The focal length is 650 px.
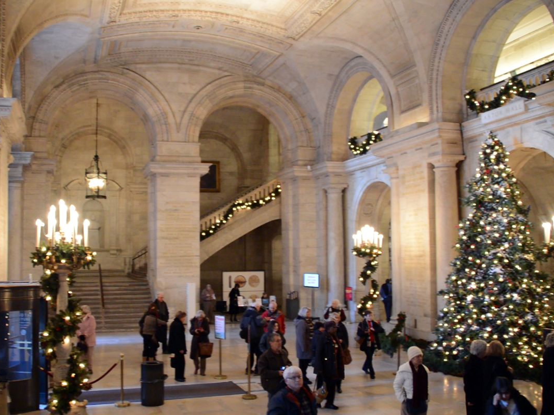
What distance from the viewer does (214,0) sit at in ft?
49.8

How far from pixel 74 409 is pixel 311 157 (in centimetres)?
1381

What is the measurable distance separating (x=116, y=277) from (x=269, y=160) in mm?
7389

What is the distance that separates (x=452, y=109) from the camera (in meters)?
14.3

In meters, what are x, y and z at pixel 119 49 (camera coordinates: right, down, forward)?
(-4.34, -4.37, 18.05)

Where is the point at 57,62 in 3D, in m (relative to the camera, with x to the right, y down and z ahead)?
(-5.69, -3.76, 16.96)

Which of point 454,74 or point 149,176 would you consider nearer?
point 454,74

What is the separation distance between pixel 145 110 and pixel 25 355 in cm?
1262

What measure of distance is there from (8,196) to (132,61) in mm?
5185

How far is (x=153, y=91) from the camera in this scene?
19.5 meters

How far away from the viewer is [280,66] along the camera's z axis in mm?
19204

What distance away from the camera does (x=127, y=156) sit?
25.9 metres

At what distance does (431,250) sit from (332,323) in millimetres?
5991

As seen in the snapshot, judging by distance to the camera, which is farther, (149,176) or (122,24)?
(149,176)

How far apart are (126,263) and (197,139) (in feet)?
25.6

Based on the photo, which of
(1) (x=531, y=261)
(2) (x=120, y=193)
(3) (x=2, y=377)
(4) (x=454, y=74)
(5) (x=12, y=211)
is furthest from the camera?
(2) (x=120, y=193)

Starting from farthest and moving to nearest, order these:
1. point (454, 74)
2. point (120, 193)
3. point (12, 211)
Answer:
point (120, 193) > point (12, 211) > point (454, 74)

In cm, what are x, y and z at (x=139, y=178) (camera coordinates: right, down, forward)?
(-538, -115, 2557)

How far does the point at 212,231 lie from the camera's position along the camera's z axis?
21.7 meters

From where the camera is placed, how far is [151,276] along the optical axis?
19.9 m

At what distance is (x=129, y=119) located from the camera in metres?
25.6

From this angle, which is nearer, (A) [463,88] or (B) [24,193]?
(A) [463,88]

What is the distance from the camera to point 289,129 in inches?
830
